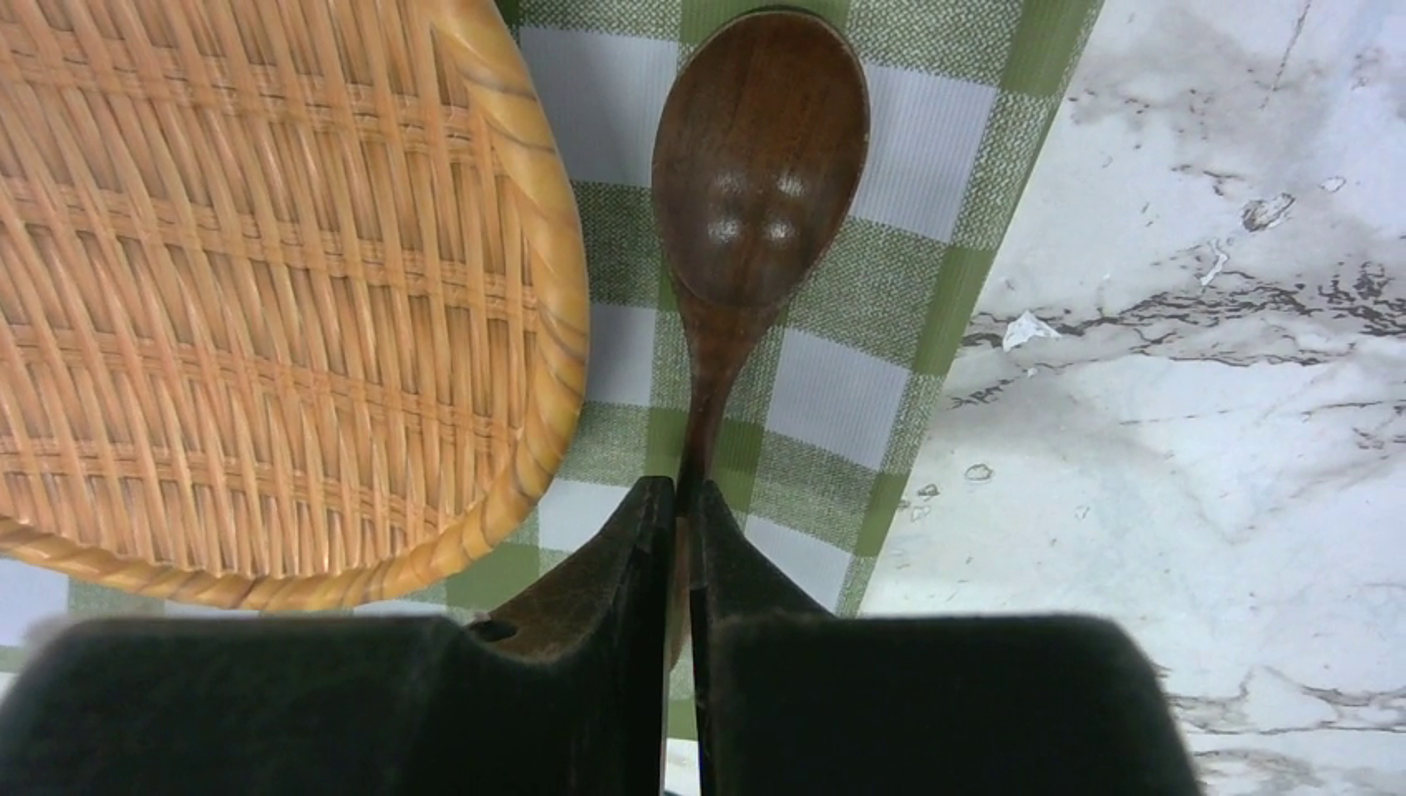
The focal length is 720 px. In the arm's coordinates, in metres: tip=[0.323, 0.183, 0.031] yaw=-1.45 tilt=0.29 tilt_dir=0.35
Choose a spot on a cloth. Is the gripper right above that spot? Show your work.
Cloth: pixel (969, 58)
Going straight down, the gripper lands at: (687, 453)
Offset right in the picture ≈ 0.044 m
Offset up in the picture ≈ 0.081 m
Picture right, in the arm's axes = (cos(yaw), sin(yaw)) = (cos(-1.45), sin(-1.45)) = (0.121, -0.993)
Picture up, in the arm's axes = (-sin(yaw), cos(yaw)) = (0.993, 0.121)
Move = offset right × picture right + offset up × picture up = 0.044 × (0.121, -0.993) + 0.081 × (0.993, 0.121) = (0.086, -0.034) m
Goal = tip + move = (0.323, 0.183) + (0.086, -0.034) = (0.409, 0.149) m
Distance to move = √(0.086² + (-0.034)²) = 0.092 m
Lined up (within 0.02 m)? 0.092 ≥ 0.02, so no
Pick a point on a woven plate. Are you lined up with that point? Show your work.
Woven plate: pixel (295, 310)
Going straight down, the gripper lands at: (687, 453)
Offset right in the picture ≈ -0.072 m
Offset up in the picture ≈ 0.039 m
Picture right, in the arm's axes = (cos(yaw), sin(yaw)) = (cos(-1.45), sin(-1.45)) = (0.121, -0.993)
Picture up, in the arm's axes = (-sin(yaw), cos(yaw)) = (0.993, 0.121)
Move = offset right × picture right + offset up × picture up = -0.072 × (0.121, -0.993) + 0.039 × (0.993, 0.121) = (0.030, 0.076) m
Goal = tip + move = (0.323, 0.183) + (0.030, 0.076) = (0.353, 0.259) m
Distance to move = √(0.030² + 0.076²) = 0.082 m
Lined up (within 0.02 m)? 0.082 ≥ 0.02, so no
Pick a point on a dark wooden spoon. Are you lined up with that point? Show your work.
Dark wooden spoon: pixel (763, 123)
Going straight down, the gripper lands at: (687, 453)
Offset right in the picture ≈ 0.014 m
Offset up in the picture ≈ 0.074 m
Picture right, in the arm's axes = (cos(yaw), sin(yaw)) = (cos(-1.45), sin(-1.45)) = (0.121, -0.993)
Picture up, in the arm's axes = (-sin(yaw), cos(yaw)) = (0.993, 0.121)
Move = offset right × picture right + offset up × picture up = 0.014 × (0.121, -0.993) + 0.074 × (0.993, 0.121) = (0.075, -0.005) m
Goal = tip + move = (0.323, 0.183) + (0.075, -0.005) = (0.398, 0.178) m
Distance to move = √(0.075² + (-0.005)²) = 0.075 m
Lined up (within 0.02 m)? 0.075 ≥ 0.02, so no
